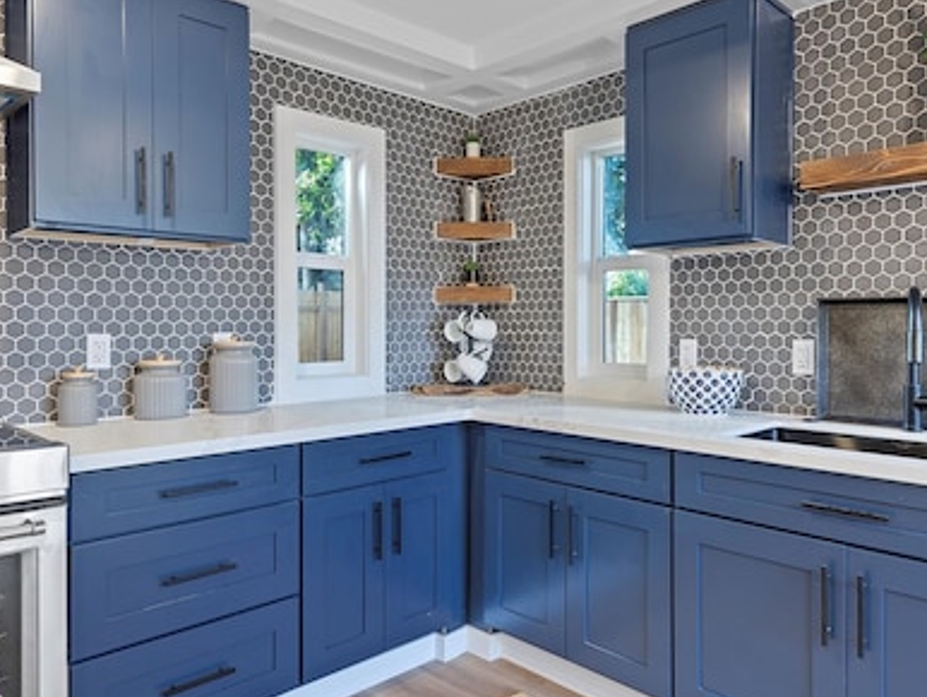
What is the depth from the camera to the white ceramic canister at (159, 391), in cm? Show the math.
Opposite edges: (159, 353), (159, 420)
Real size parallel to the image plane ≈ 23.5 cm
Apparent size = 420 - 353 = 67 px
Focal length ≈ 710 px
Distance = focal length · real size / apparent size = 710 · 23.5 / 67 = 249.0 cm
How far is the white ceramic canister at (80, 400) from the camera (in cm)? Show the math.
Opposite edges: (77, 367), (77, 426)
Real size parallel to the image plane ≈ 19.2 cm
Apparent size = 426 - 367 = 59 px
Distance = focal length · real size / apparent size = 710 · 19.2 / 59 = 231.1 cm
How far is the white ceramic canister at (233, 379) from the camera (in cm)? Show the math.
Opposite edges: (230, 333), (230, 414)
Real size parallel to the image plane ≈ 30.3 cm
Apparent size = 414 - 333 = 81 px
Distance = focal length · real size / apparent size = 710 · 30.3 / 81 = 265.6 cm
